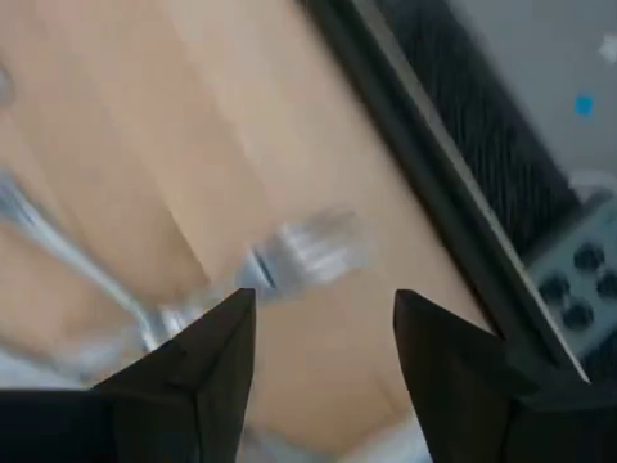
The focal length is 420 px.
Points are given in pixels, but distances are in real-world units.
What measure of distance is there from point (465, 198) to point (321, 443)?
0.14 meters

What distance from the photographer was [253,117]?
207 mm

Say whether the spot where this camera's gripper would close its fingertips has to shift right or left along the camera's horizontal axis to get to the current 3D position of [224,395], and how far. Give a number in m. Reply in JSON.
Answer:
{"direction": "left", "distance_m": 0.020}

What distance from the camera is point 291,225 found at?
20.6cm

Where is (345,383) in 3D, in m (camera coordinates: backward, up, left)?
(-0.204, -0.074, -0.018)

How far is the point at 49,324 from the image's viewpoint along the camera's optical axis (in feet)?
0.66

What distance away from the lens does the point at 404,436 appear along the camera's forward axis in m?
0.19

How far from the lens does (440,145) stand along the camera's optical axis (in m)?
0.20

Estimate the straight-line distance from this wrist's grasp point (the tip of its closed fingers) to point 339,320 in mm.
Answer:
99

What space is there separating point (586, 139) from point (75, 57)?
1110mm

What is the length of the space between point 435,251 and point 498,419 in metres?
0.15

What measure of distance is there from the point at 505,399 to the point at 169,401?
0.157ft

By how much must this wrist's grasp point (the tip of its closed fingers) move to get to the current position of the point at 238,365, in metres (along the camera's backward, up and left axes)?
(0.027, -0.008, 0.019)

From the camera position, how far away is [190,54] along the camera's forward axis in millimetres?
207

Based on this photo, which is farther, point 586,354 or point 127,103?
point 586,354

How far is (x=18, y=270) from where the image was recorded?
0.20m

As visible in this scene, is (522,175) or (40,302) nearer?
(40,302)

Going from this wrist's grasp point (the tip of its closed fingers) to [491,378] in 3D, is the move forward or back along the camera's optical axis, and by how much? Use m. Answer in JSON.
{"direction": "back", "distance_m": 0.044}

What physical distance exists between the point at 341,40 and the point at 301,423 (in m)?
0.19

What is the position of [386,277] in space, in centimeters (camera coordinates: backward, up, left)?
(-20.7, -2.2, -3.8)

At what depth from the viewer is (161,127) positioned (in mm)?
205

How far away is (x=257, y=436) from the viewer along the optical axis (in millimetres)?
201

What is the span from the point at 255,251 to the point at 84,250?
86mm

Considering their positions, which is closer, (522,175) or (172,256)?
(172,256)

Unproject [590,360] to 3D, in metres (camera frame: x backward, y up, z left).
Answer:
(-0.456, -0.138, -0.301)
